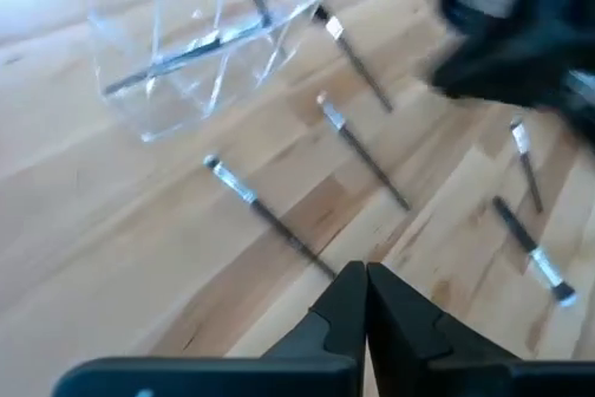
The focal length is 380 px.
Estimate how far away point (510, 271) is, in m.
0.405
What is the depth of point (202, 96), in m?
0.324
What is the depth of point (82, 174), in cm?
26.0
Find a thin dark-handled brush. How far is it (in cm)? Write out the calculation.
Location: (562, 290)
Edge pixels: (500, 198), (572, 304)
Apparent span = sqrt((572 - 500)**2 + (304 - 198)**2) = 128 px
Real span ~ 14.2 cm
Depth = focal length * real span / apparent span = 380 * 14.2 / 128 = 42.2 cm
